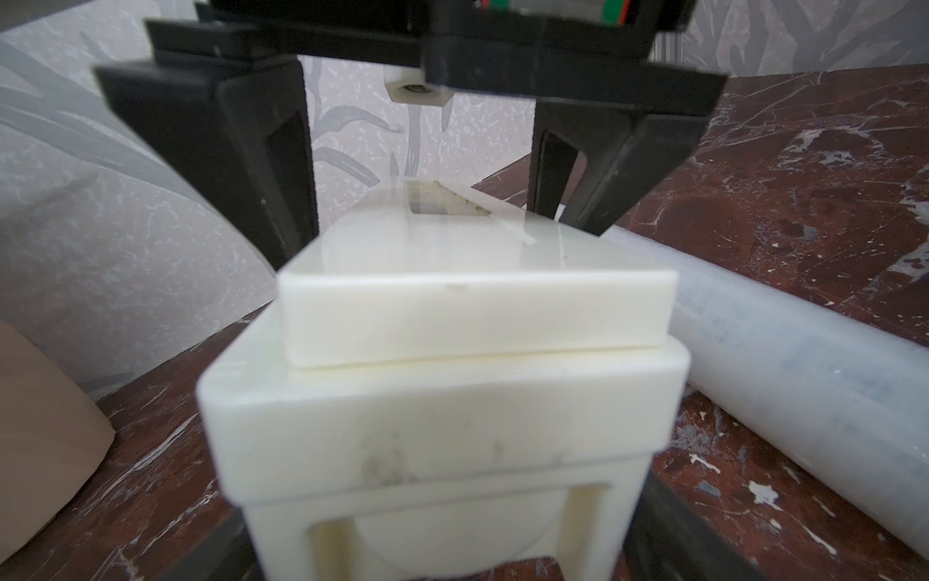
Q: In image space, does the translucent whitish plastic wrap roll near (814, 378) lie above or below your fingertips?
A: In the photo, the translucent whitish plastic wrap roll near (814, 378) is above the fingertips.
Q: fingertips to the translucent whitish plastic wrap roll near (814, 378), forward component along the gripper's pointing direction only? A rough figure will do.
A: Ignoring sideways offset, the translucent whitish plastic wrap roll is ahead of the fingertips along the gripper's pointing direction by 0.04 m.
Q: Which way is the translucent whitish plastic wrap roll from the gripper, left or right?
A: To line up with the translucent whitish plastic wrap roll, the gripper must shift right.
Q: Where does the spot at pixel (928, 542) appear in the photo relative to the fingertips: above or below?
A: In the photo, the spot at pixel (928, 542) is below the fingertips.
